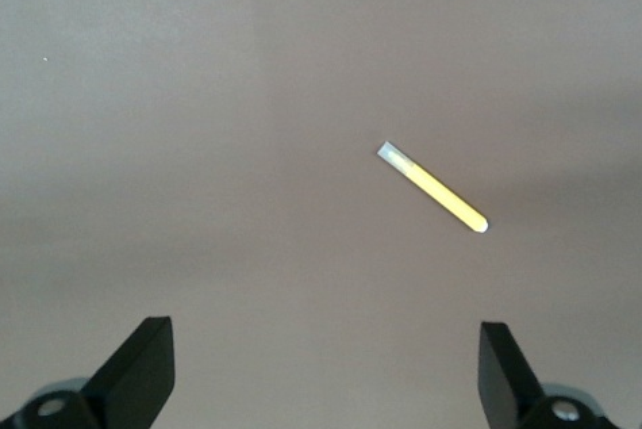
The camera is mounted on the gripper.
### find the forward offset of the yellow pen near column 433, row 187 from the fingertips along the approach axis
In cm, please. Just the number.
34.4

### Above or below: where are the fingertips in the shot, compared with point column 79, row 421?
above

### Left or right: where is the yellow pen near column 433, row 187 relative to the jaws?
right

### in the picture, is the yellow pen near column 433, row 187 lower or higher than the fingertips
higher

